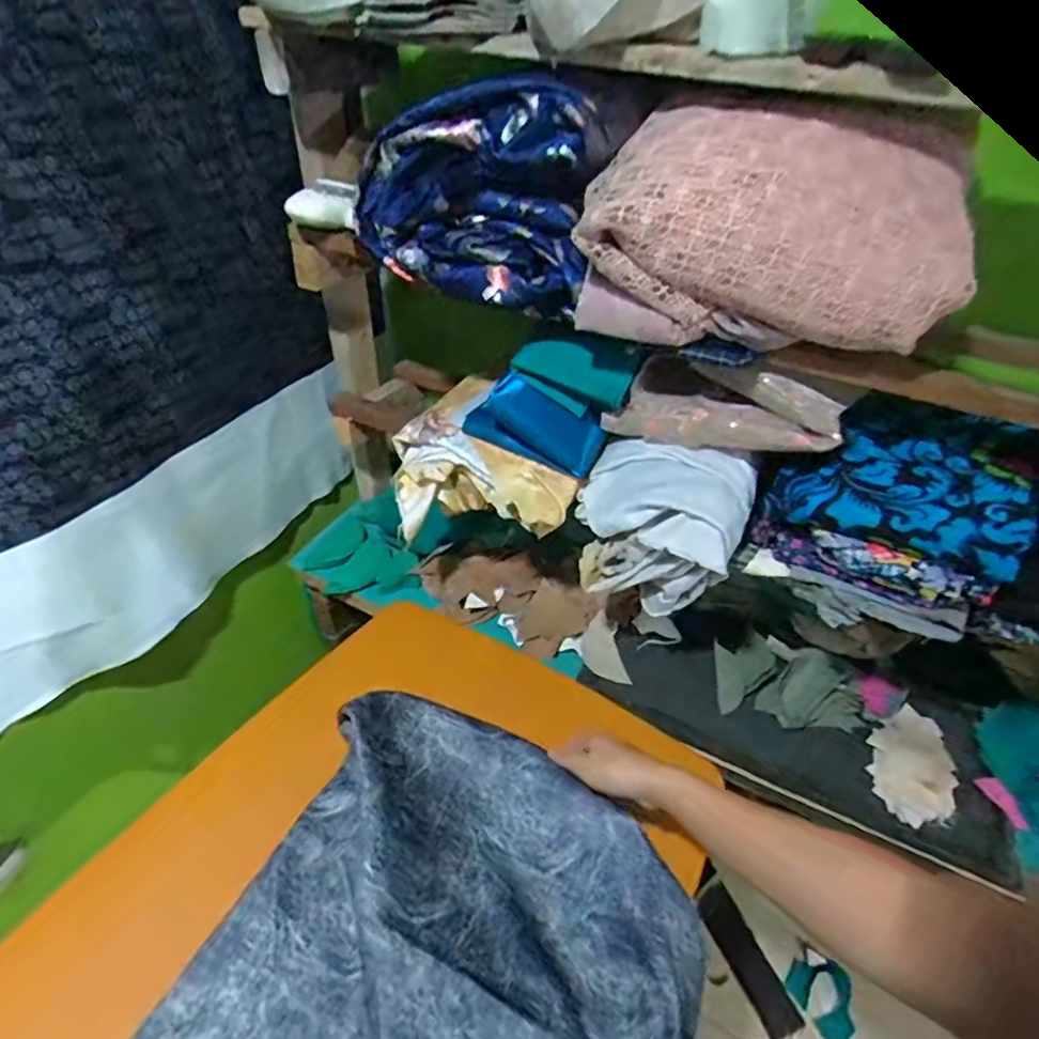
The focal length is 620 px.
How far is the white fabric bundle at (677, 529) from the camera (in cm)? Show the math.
Edge pixels: (575, 514), (751, 514)
Real span ≈ 20.1 cm
Span in pixels = 751 - 575 = 176 px
Distance from the camera = focal length × real span / span in pixels = 620 × 20.1 / 176 = 70.8 cm
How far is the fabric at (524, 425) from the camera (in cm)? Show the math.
Edge pixels: (473, 408), (598, 458)
Real span ≈ 15.5 cm
Span in pixels = √((598 - 473)² + (458 - 408)²) = 135 px
Distance from the camera = focal length × real span / span in pixels = 620 × 15.5 / 135 = 71.2 cm
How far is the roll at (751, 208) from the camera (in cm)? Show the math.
Edge pixels: (574, 228), (975, 249)
Real span ≈ 35.5 cm
Span in pixels = √((975 - 574)² + (249 - 228)²) = 402 px
Distance from the camera = focal length × real span / span in pixels = 620 × 35.5 / 402 = 54.8 cm
